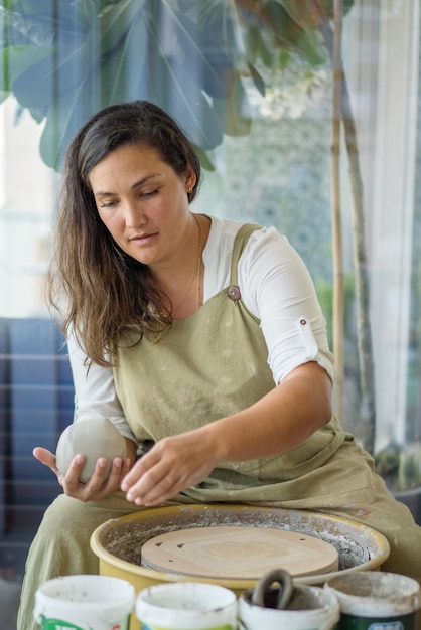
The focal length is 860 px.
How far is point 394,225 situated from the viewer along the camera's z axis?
2.70 meters

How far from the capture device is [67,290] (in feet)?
5.80

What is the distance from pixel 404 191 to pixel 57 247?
1310 millimetres

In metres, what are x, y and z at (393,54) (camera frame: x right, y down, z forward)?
(0.56, -0.79, 2.63)

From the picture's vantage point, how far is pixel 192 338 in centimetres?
167

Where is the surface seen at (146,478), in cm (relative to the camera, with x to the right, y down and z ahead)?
(-9, 22, 116)

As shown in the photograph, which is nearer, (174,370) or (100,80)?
(174,370)

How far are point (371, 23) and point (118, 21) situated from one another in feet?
2.49

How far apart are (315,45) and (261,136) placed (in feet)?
1.03

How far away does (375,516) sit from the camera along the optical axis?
5.02 ft

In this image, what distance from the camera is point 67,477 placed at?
1.46 metres

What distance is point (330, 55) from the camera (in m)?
2.60

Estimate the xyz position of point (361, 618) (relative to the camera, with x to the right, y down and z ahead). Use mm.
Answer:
(190, 383, 1089)

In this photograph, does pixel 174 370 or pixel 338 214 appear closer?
pixel 174 370

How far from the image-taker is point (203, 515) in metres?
1.62

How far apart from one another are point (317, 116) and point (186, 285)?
1.12m

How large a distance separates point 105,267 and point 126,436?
1.12ft

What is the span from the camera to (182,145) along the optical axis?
5.50ft

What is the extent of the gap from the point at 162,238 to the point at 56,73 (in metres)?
1.15

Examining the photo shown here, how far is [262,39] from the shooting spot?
101 inches

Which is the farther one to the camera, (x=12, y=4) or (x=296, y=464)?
(x=12, y=4)
